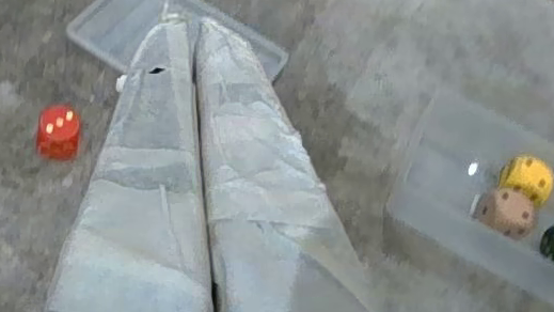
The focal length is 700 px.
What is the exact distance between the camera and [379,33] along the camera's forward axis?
109.1cm

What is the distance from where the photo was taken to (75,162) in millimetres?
805

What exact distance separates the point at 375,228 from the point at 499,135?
0.215 m

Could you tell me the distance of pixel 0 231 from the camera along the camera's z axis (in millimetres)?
733

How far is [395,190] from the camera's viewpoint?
92.4cm

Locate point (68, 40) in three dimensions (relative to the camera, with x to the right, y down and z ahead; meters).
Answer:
(-0.283, -0.156, 0.899)

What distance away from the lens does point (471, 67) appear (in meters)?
1.109

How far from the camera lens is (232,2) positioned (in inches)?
40.58

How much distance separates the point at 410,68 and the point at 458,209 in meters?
0.233

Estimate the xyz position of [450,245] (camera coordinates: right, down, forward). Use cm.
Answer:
(20.2, 10.5, 91.9)

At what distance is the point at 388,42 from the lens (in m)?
1.084

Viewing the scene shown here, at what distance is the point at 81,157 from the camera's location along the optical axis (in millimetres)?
808

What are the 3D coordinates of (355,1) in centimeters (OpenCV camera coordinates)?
(11.9, -24.3, 111.5)

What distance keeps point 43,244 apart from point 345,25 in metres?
0.573

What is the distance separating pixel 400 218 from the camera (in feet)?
3.011
